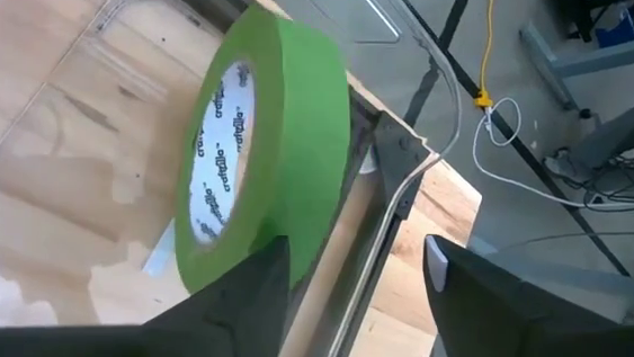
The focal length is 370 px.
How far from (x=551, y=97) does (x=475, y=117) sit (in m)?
0.808

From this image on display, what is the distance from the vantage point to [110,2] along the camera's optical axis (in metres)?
0.195

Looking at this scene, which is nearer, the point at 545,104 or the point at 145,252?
the point at 145,252

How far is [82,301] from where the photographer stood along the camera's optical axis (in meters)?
0.185

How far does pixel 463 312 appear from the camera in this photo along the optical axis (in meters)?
0.081

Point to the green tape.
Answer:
(267, 152)

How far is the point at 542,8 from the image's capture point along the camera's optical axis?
6.988 ft

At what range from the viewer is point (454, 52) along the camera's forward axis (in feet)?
5.527

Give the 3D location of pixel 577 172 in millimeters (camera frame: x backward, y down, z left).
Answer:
(-2195, -35, -1599)

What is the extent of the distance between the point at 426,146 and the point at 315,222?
0.202 meters

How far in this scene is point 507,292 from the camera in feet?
0.223

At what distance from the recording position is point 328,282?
258 millimetres

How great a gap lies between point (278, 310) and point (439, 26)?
70.34 inches

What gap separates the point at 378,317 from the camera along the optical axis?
0.287 meters

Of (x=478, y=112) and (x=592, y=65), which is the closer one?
(x=478, y=112)

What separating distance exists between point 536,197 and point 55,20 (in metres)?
2.365

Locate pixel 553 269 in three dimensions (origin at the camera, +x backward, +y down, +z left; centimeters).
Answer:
(-201.9, 51.9, -134.4)

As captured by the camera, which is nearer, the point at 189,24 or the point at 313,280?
the point at 189,24
